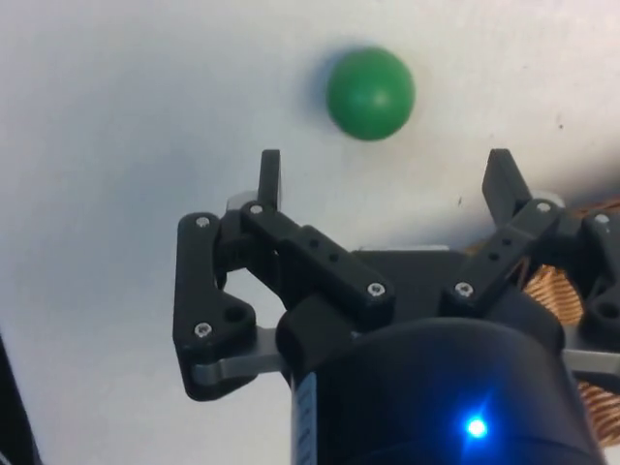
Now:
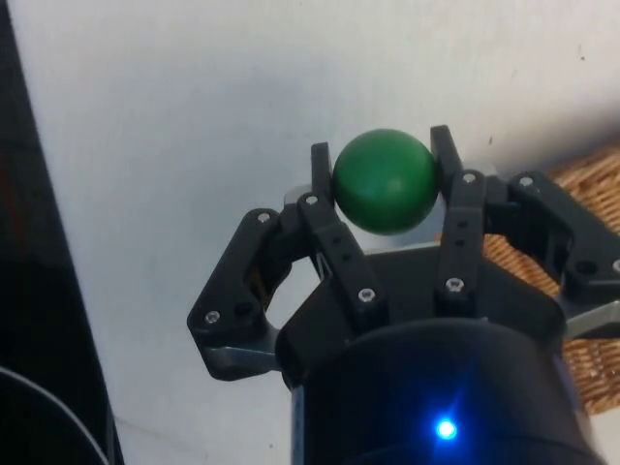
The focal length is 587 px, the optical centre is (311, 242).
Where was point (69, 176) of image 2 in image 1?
out of view
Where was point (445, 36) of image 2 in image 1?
[422, 102]
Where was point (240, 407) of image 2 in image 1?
[183, 444]
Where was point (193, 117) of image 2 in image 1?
[138, 171]
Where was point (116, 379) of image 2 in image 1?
[45, 422]
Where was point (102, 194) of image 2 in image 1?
[28, 245]
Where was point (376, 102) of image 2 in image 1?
[344, 163]
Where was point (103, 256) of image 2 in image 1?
[29, 306]
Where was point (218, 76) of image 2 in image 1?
[169, 130]
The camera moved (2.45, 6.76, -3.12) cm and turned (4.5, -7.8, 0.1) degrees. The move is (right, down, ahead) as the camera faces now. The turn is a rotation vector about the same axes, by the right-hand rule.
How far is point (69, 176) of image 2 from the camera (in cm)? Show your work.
In image 1: out of view, so can't triangulate
Depth ≈ 42.2 cm
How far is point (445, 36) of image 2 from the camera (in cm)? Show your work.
In image 1: (422, 102)
Lens distortion: small
Corrected for the turn = (422, 102) rotated by (-4.5, 7.8, -0.1) degrees = (505, 146)
Parallax in y = 146 - 36 = 110 px
Pixels from centre = 146 - 242 = -96 px
Depth = (focal length · move down - pixels from centre · move ahead) / parallax = (587 · 6.76 - (-96) · (-3.12)) / 110 = (3968.12 - 299.52) / 110 = 3668.6 / 110 = 33.4 cm
